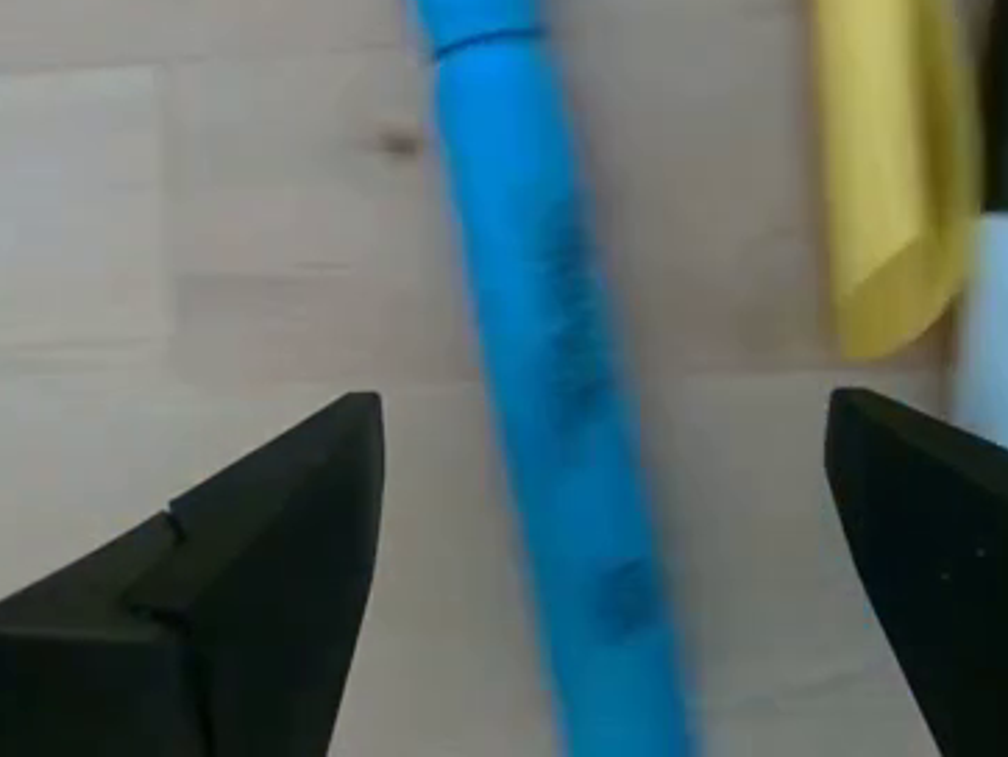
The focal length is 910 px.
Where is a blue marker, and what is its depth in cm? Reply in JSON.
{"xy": [566, 418], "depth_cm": 11.3}
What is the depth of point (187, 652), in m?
0.06
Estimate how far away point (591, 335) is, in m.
0.11
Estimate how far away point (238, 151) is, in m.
0.13
